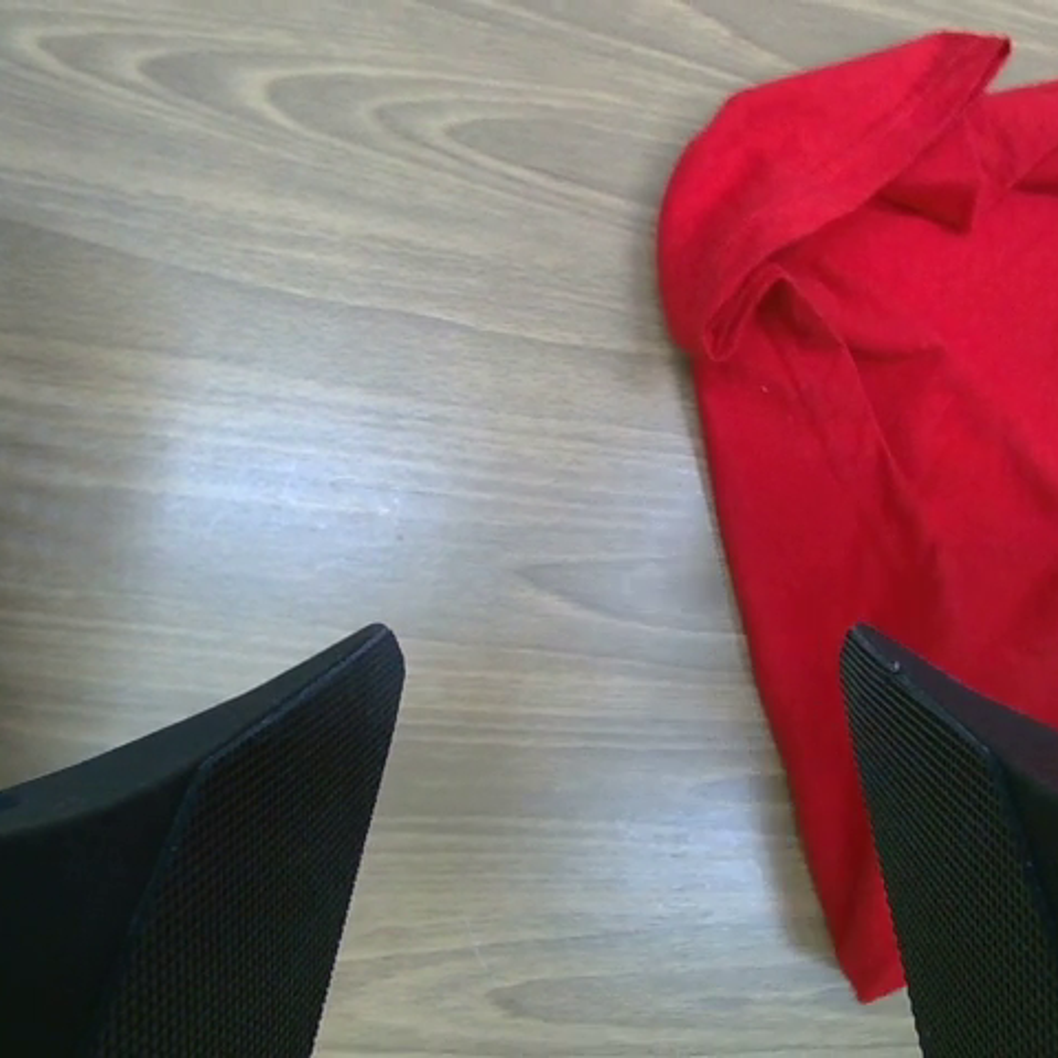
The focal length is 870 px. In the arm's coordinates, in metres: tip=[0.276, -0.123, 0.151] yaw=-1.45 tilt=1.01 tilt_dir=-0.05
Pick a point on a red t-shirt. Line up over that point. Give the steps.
Red t-shirt: at (997, 397)
Spot straight below the gripper: (520, 632)
Gap right in the picture ≈ 0.181 m
Gap up in the picture ≈ 0.089 m
Picture right, in the arm's axes = (cos(yaw), sin(yaw)) = (cos(-1.45), sin(-1.45)) = (0.121, -0.993)
Picture up, in the arm's axes = (-sin(yaw), cos(yaw)) = (0.993, 0.121)
Move = gap right × picture right + gap up × picture up = 0.181 × (0.121, -0.993) + 0.089 × (0.993, 0.121) = (0.110, -0.169) m
Goal = tip + move = (0.276, -0.123) + (0.110, -0.169) = (0.386, -0.292) m
Distance to move = √(0.110² + (-0.169)²) = 0.202 m
Lined up before moving (within 0.02 m)? 0.202 ≥ 0.02, so no
